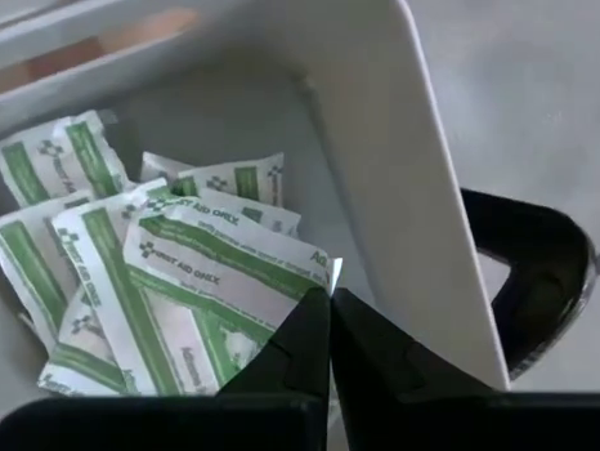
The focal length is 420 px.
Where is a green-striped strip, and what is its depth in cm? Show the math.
Location: (21, 168)
Endpoints: (10, 146), (38, 202)
Apparent span = sqrt((38 - 10)**2 + (202 - 146)**2) = 63 px
Physical span ~ 1.8 cm
Distance from the camera = focal length * physical span / apparent span = 420 * 1.8 / 63 = 12.0 cm
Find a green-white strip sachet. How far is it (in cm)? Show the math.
Location: (58, 160)
Endpoints: (4, 181), (110, 149)
Apparent span = sqrt((110 - 4)**2 + (181 - 149)**2) = 111 px
Physical span ~ 3.2 cm
Distance from the camera = focal length * physical span / apparent span = 420 * 3.2 / 111 = 12.1 cm
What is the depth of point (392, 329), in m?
0.080
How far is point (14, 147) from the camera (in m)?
0.122
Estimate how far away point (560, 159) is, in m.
1.200
